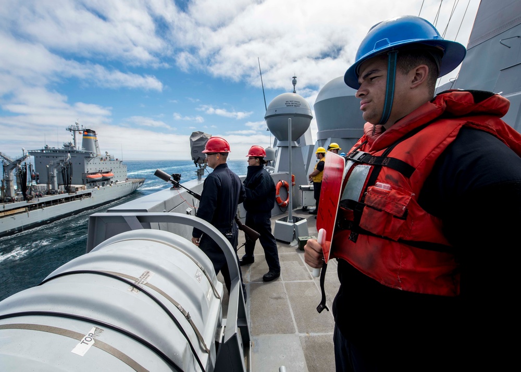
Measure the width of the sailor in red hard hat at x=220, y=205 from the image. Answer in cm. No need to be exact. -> Probably around 42 centimetres.
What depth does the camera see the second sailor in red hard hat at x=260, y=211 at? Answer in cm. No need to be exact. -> Approximately 333 centimetres.
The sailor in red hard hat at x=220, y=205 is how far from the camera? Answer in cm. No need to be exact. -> The sailor in red hard hat at x=220, y=205 sits about 251 centimetres away.
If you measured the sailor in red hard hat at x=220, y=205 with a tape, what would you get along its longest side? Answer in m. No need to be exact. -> I make the sailor in red hard hat at x=220, y=205 about 1.45 metres.
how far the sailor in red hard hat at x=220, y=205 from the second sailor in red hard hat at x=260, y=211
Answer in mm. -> I'd say 911 millimetres.
